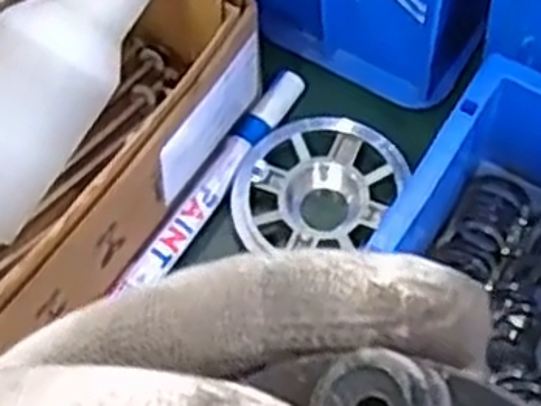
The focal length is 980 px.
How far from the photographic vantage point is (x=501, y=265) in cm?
42.6

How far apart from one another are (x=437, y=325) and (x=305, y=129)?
1.115 ft

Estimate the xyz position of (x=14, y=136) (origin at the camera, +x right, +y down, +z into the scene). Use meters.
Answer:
(-0.094, -0.025, 0.371)

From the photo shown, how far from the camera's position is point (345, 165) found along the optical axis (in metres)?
0.446

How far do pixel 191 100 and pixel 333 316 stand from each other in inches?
10.90

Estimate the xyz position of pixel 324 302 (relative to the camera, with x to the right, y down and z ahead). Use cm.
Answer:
(0.7, 1.2, 12.2)

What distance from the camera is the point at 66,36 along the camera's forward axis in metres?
0.373

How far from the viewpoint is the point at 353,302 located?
0.121m

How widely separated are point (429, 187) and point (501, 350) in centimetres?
8.5

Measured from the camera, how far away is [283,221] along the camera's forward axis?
436 mm

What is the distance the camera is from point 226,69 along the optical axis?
0.402 m

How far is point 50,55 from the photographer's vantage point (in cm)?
37.0

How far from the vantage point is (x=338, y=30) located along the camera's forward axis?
47.3 centimetres

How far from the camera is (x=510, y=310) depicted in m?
0.418

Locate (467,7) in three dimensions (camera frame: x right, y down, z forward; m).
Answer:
(0.093, -0.092, 0.453)

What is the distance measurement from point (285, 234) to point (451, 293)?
315 mm

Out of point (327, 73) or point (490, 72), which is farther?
point (327, 73)

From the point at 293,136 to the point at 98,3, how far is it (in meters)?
0.116
